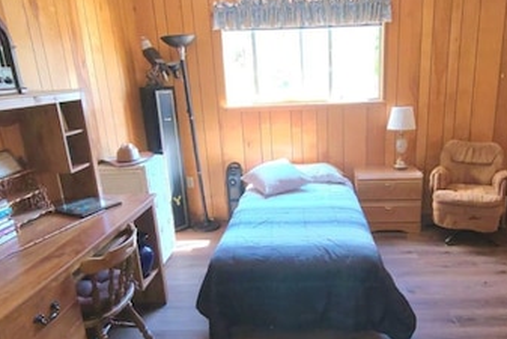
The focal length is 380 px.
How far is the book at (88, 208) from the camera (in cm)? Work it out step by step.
Opposite edges: (59, 214), (115, 199)
True span ≈ 33.5 cm
Span in the image = √((115 - 59)² + (214 - 199)²) = 58 px
Depth = focal length · true span / span in the image = 380 · 33.5 / 58 = 219.5 cm
